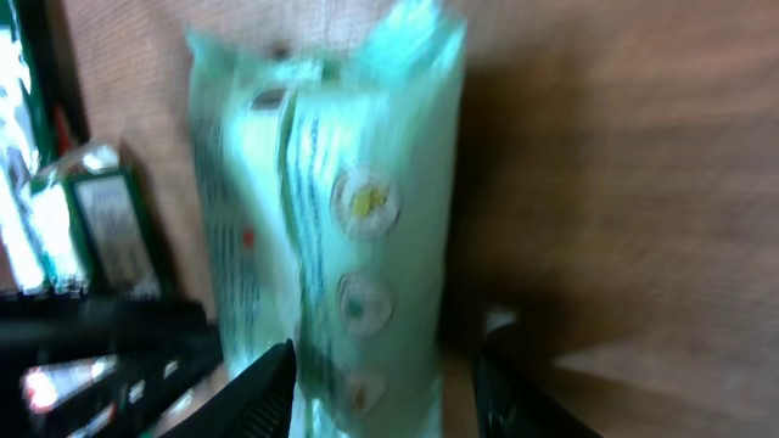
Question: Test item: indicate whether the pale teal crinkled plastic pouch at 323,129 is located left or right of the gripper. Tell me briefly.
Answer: Easy: left.

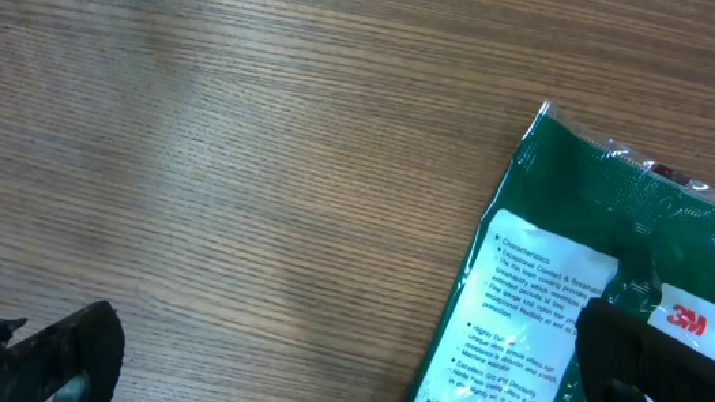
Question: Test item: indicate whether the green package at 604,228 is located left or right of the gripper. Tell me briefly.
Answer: Easy: right.

